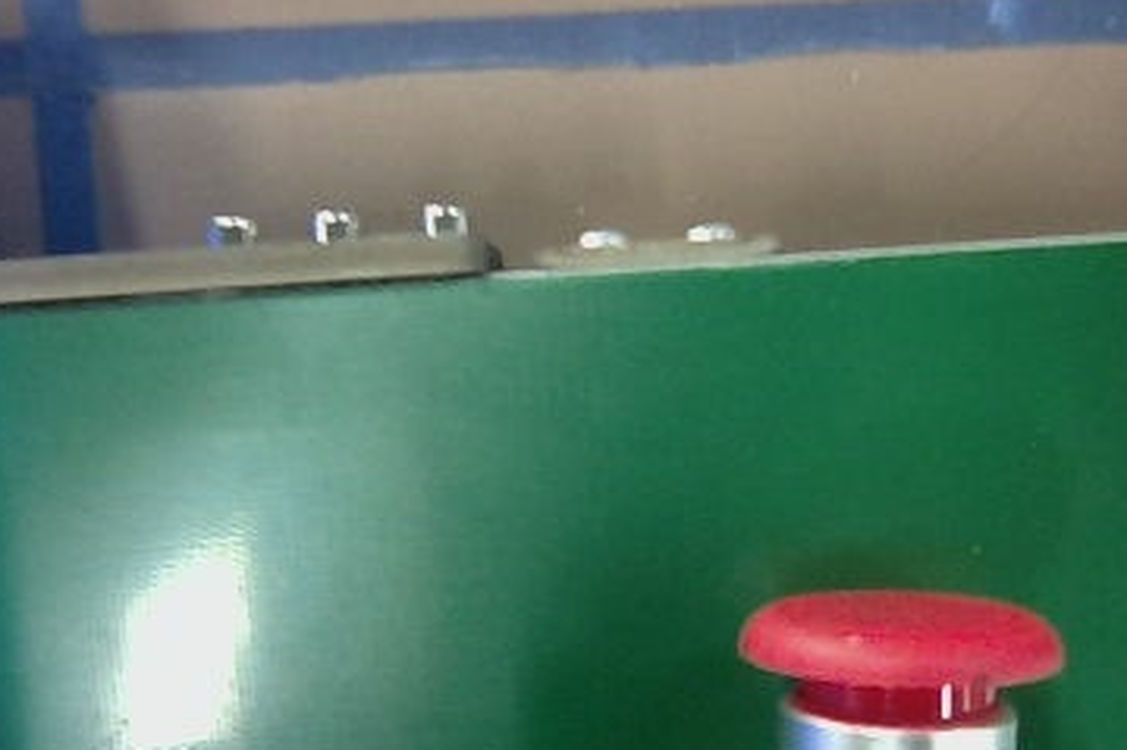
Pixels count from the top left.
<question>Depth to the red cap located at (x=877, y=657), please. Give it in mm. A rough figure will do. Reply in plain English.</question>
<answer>About 185mm from the camera.</answer>
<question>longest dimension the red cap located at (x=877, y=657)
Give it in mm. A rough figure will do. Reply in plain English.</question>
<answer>Somewhere around 42mm.</answer>
